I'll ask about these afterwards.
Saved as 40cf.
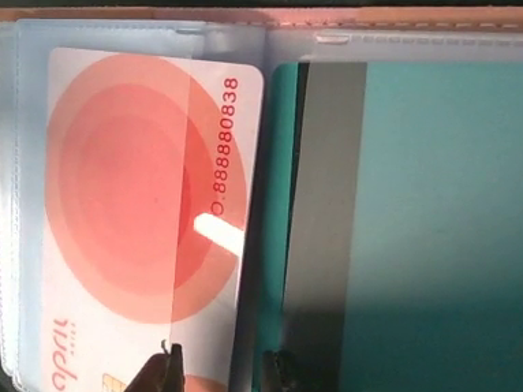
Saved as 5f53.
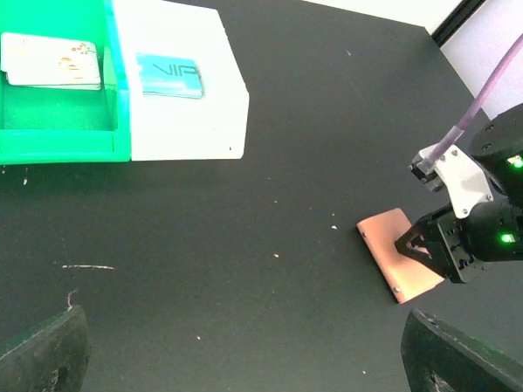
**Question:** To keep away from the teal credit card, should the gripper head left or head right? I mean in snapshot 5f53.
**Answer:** Right.

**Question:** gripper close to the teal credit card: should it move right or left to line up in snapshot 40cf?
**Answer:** Right.

